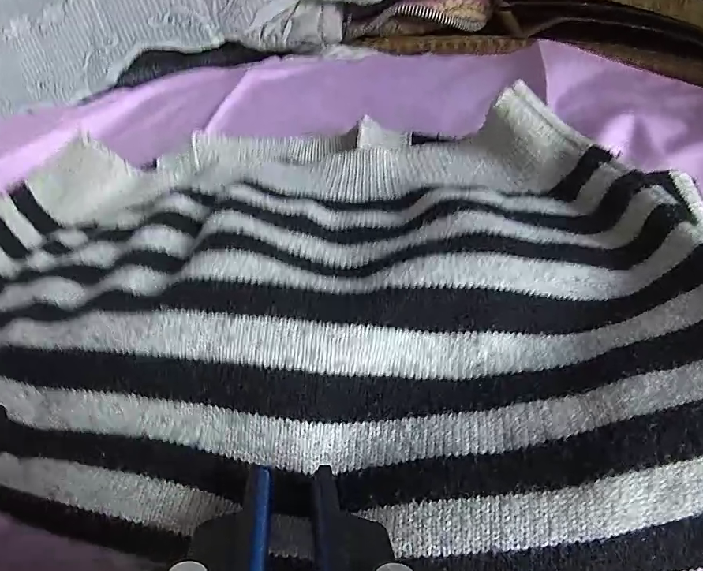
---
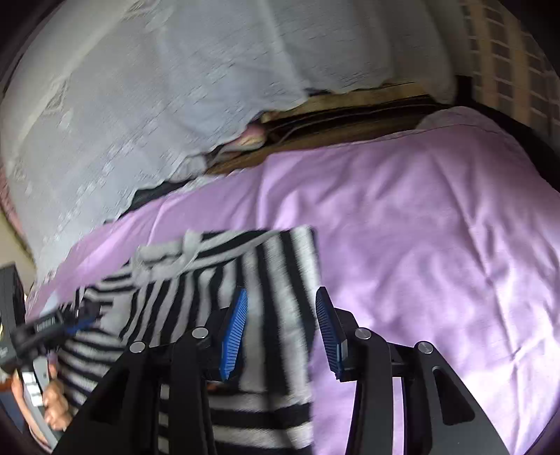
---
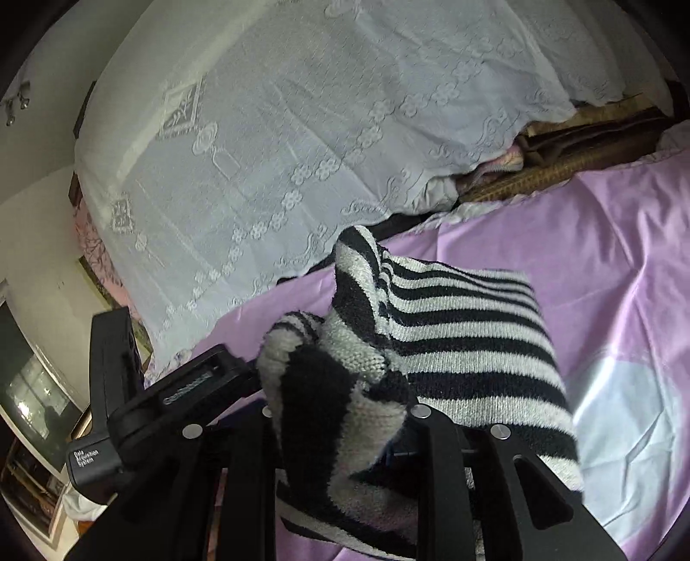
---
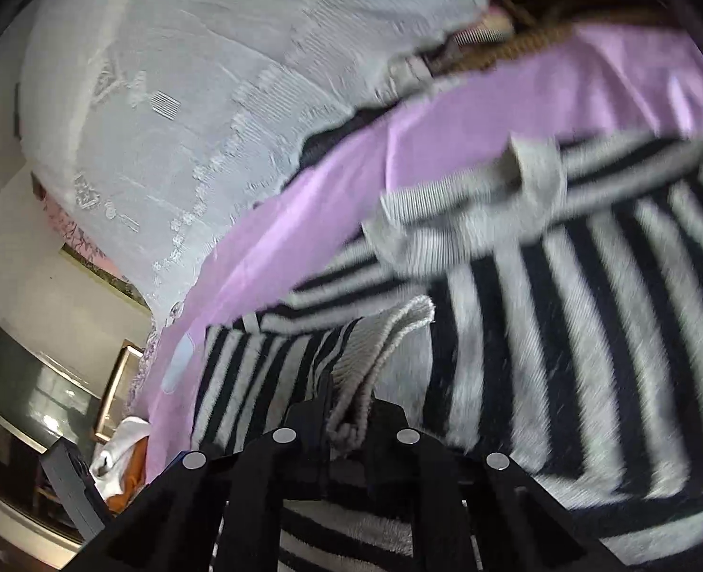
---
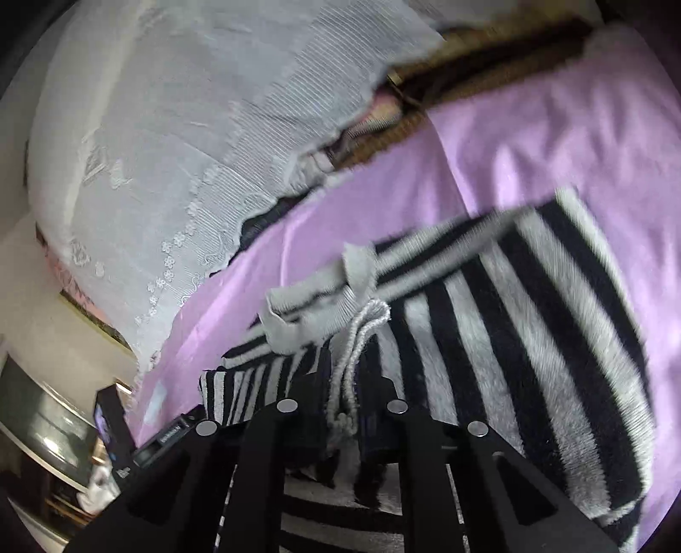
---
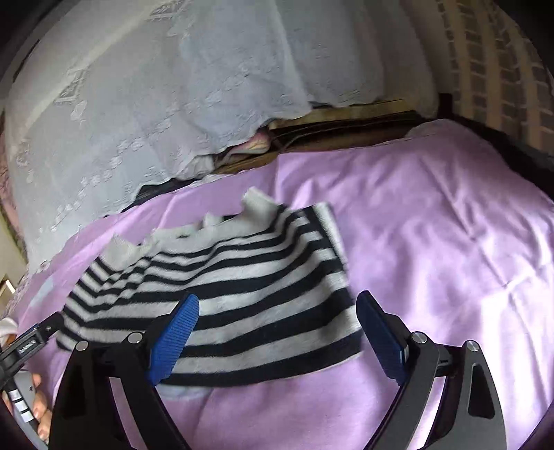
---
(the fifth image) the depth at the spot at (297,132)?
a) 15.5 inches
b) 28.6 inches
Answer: a)
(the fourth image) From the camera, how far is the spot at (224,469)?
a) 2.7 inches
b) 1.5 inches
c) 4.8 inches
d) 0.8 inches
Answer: a)
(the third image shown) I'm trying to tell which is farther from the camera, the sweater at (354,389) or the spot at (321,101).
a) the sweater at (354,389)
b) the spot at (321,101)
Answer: b)
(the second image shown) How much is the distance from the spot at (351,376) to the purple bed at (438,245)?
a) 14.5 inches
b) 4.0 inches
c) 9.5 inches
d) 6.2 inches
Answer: d)
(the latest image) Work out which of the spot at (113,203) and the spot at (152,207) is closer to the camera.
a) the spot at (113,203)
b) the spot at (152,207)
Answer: b)
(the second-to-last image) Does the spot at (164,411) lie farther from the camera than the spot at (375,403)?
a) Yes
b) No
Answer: a)
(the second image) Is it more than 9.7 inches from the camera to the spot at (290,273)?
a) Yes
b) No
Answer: b)
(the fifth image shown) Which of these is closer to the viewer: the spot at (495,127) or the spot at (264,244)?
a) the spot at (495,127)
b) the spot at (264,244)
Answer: a)
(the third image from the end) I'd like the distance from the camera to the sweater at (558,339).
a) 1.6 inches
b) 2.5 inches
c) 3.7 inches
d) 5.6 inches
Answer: c)
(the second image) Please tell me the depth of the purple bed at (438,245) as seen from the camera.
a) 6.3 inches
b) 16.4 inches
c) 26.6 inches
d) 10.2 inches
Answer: a)
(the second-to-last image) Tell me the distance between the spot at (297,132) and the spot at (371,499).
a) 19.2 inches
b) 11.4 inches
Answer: a)
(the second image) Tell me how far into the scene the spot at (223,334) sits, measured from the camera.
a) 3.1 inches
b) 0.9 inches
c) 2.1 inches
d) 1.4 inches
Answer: a)
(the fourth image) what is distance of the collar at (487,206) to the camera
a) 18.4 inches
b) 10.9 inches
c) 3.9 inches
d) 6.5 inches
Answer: d)
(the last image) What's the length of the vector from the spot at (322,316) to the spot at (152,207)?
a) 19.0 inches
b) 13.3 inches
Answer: a)
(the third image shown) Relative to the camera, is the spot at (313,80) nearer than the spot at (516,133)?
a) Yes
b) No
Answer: b)
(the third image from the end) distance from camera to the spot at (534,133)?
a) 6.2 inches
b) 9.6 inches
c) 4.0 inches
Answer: a)
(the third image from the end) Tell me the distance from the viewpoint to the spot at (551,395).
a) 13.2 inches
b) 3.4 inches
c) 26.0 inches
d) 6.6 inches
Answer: b)
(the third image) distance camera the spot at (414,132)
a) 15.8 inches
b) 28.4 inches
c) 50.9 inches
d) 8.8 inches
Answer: a)
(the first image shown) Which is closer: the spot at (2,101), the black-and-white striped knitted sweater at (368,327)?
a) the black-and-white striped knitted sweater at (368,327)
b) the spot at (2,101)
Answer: a)
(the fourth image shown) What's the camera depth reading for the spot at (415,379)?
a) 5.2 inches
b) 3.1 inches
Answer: a)
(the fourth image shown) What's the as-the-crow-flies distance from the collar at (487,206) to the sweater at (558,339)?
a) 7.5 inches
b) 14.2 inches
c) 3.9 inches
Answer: c)
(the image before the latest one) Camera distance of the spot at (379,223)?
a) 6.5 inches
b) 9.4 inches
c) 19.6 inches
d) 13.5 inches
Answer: b)
